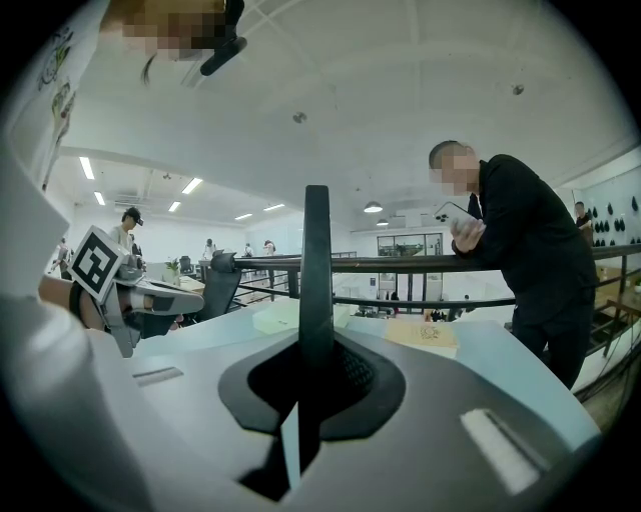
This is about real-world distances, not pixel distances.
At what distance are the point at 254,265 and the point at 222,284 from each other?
12.19 inches

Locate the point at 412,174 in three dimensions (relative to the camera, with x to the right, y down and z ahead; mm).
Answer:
(2732, -2330, 3734)

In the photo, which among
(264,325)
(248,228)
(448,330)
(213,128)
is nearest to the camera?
(448,330)

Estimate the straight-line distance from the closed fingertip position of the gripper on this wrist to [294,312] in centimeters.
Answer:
50.4

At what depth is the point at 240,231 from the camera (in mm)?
5977

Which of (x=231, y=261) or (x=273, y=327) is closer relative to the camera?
(x=273, y=327)

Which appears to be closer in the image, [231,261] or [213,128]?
[231,261]

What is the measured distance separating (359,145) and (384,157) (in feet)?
2.620

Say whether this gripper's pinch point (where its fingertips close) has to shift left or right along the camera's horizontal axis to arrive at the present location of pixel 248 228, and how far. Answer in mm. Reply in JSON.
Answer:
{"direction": "left", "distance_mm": 2988}

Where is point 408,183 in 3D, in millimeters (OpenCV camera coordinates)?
(2829, -2234, 4148)

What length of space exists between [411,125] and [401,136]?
1.122 feet

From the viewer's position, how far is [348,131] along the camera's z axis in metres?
2.567

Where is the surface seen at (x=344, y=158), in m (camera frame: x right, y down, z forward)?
(0.615, -2.356, 3.349)

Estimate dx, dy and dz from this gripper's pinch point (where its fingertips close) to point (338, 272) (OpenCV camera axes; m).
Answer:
(0.109, 0.049, 0.699)

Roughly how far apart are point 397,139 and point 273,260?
3689 mm

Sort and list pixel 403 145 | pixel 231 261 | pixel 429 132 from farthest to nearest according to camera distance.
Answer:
pixel 403 145
pixel 429 132
pixel 231 261

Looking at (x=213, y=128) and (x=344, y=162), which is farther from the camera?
(x=344, y=162)

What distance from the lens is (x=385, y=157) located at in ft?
10.653

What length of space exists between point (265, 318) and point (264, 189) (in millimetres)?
2570

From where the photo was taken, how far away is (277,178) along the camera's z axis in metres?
2.662

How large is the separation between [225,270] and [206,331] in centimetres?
70.0

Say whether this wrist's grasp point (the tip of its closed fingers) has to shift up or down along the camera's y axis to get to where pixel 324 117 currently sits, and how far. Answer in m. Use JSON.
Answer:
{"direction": "up", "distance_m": 2.559}

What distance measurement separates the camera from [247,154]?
1.996 meters

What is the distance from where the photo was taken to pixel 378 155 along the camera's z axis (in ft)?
10.541

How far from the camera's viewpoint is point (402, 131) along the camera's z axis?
2.442 metres

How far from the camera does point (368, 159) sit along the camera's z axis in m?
3.368

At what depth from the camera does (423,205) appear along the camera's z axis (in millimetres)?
5239
